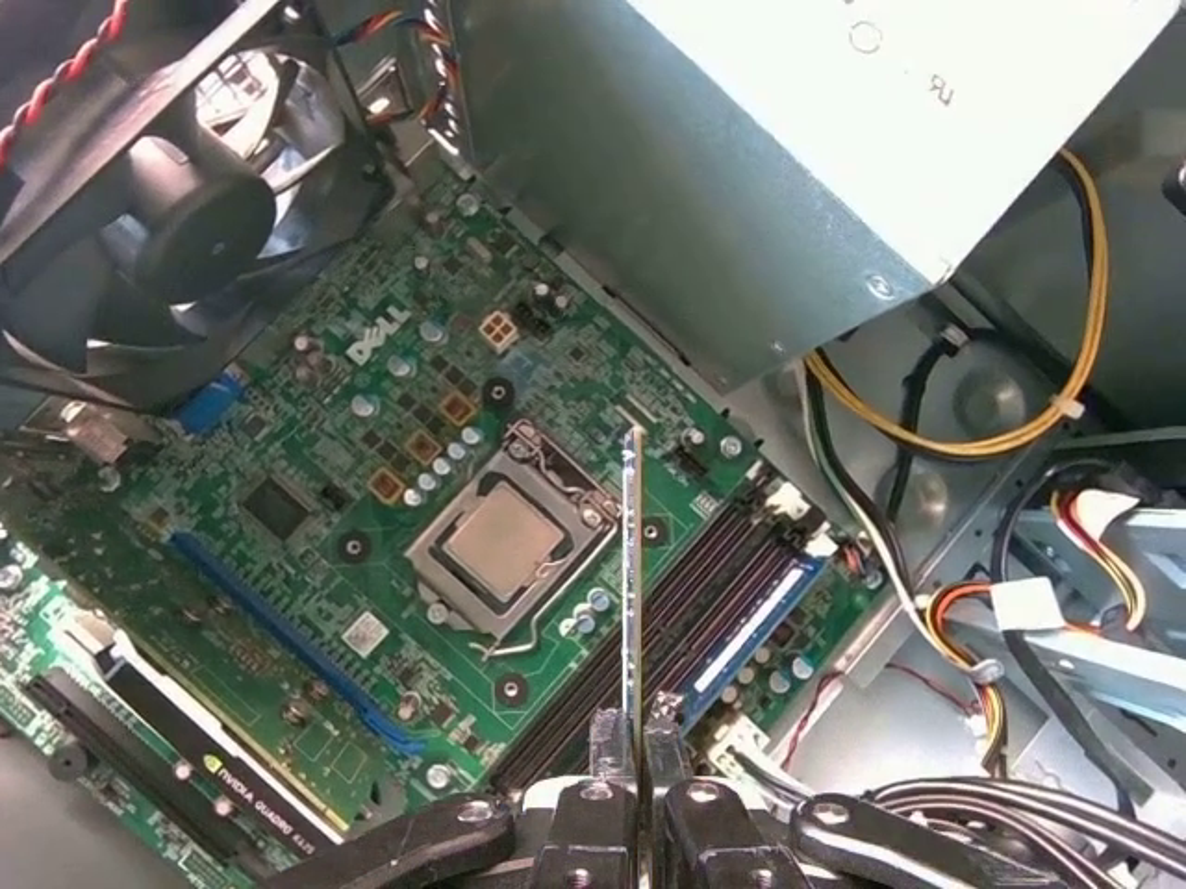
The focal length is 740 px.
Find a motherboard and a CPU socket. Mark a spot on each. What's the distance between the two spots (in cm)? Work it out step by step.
Motherboard: at (347, 565), depth ≈ 26.0 cm
CPU socket: at (532, 519), depth ≈ 26.1 cm
Offset across the image ≈ 6.8 cm
Depth offset = 26.1 - 26.0 = 0.1 cm
Distance = sqrt(offset across the image^2 + depth offset^2) = sqrt(6.8^2 + 0.1^2) = 6.8 cm
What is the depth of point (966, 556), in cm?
28.5
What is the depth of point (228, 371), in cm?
25.8
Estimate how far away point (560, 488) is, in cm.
26.3
